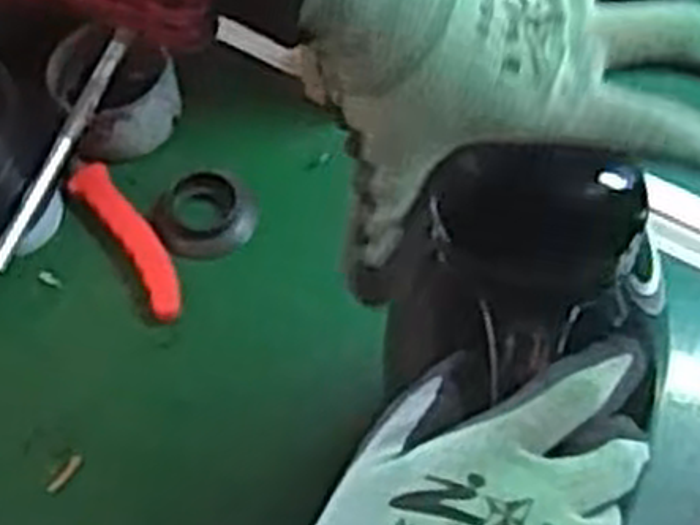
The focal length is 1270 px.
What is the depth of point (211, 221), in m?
0.731
